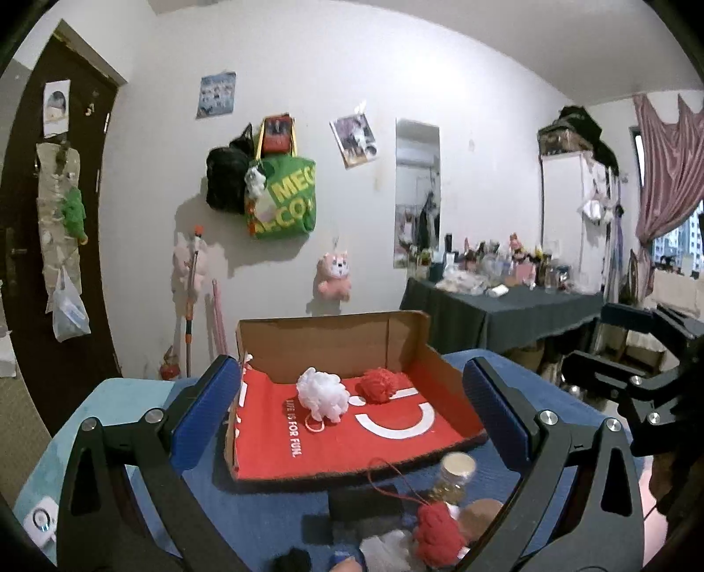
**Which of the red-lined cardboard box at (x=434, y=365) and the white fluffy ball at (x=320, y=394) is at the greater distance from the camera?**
The red-lined cardboard box

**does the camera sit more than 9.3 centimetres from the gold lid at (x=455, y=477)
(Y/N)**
Y

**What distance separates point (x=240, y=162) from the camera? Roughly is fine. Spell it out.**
One hundred one centimetres

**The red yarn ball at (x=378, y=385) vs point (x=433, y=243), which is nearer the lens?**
The red yarn ball at (x=378, y=385)

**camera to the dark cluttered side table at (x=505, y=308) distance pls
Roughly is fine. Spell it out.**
Ninety-four centimetres

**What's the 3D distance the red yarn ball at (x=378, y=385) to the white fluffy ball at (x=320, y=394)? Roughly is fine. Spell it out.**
Eleven centimetres

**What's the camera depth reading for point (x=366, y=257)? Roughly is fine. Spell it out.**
One hundred forty-five centimetres

